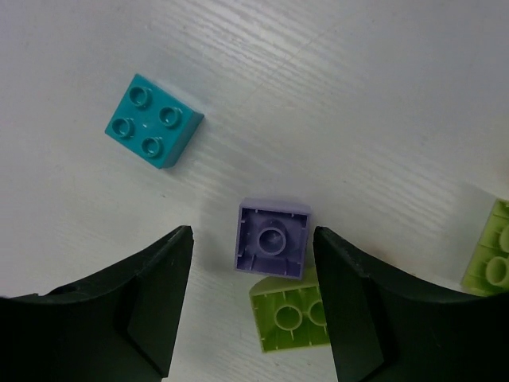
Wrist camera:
1. If the camera photo were rotated 180 degrees, which side of the cyan-blue plastic brick seen at (153,123) would the purple brick seen at (273,231) appear on: right or left?
left
2. Viewing this photo upside down, on which side of the cyan-blue plastic brick seen at (153,123) does the purple brick seen at (273,231) appear: left or right?
left
3. If someone viewed this photo upside down, would the purple brick seen at (273,231) look higher than the cyan-blue plastic brick seen at (153,123) to them?
yes
